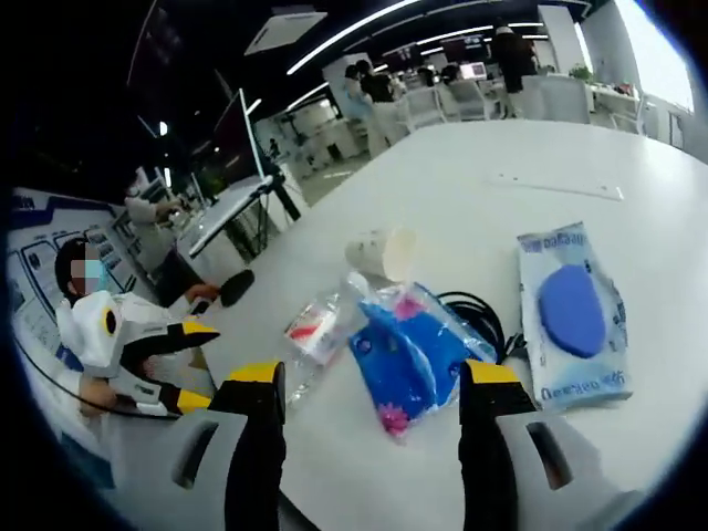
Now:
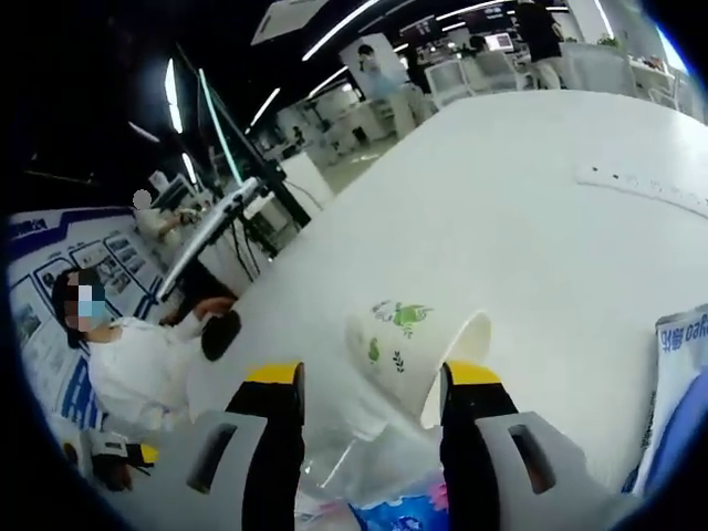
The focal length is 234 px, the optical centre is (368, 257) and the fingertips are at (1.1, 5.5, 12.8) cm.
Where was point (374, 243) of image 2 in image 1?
[354, 224]
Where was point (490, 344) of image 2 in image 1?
[413, 251]
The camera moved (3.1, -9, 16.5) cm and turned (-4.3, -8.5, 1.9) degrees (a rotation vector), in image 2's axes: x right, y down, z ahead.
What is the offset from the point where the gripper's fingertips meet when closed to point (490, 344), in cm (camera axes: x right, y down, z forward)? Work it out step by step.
Same point in image 1: (413, 251)
Lens distortion: too large to triangulate
Estimated depth ≈ 14.7 cm
Right of the camera ≈ 9.0 cm
Down from the camera ≈ 6.4 cm
Offset = (right, down, depth) - fingertips = (9.0, 6.4, 14.7) - (1.1, 5.5, 12.8) = (7.9, 0.9, 1.9) cm
Would closing now pinch that exact spot? no
